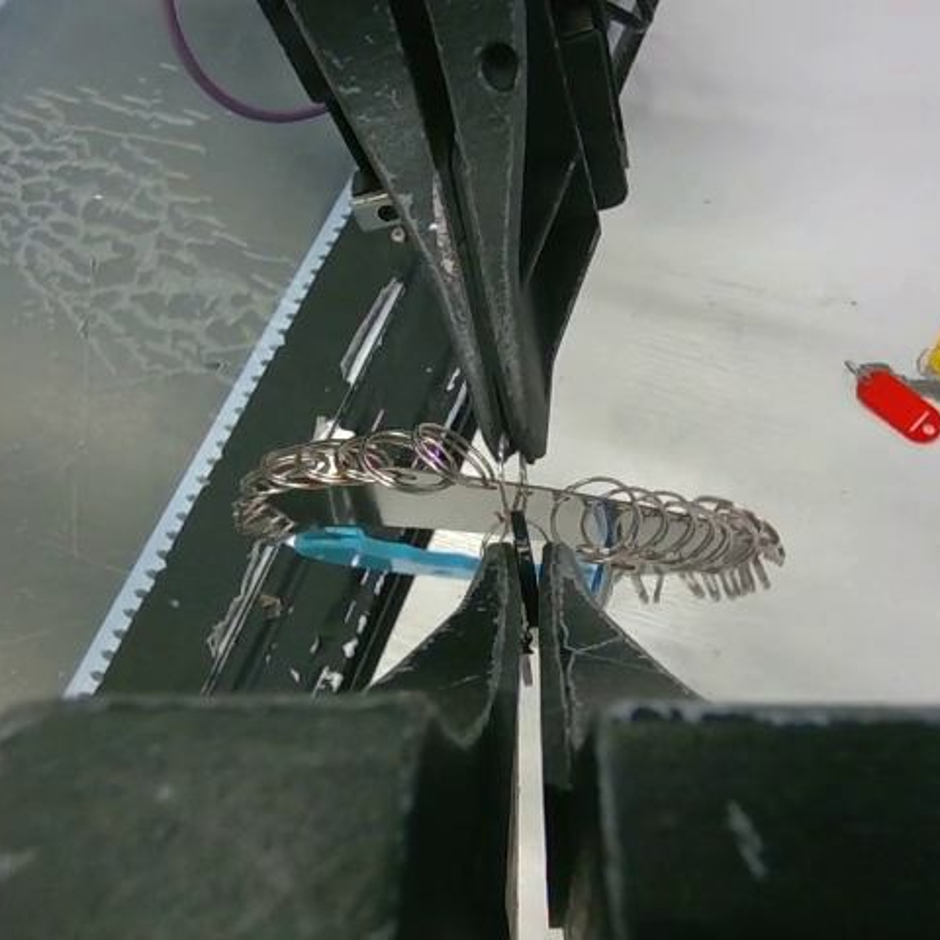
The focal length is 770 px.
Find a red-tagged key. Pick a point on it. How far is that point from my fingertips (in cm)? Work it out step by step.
Where the fingertips would meet: pixel (534, 559), depth ≈ 14.9 cm
Red-tagged key: pixel (903, 410), depth ≈ 39.6 cm
Forward = object depth − fingertip depth = 39.6 − 14.9 = 24.7 cm
Right of the fingertips ≈ 18.9 cm
Down from the fingertips ≈ -4.9 cm
Total distance = √(forward² + right² + down²) = √(24.7² + 18.9² + (-4.9)²) = 31.5 cm
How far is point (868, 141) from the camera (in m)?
0.474
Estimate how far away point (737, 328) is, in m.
0.429
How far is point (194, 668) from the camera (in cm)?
36.9
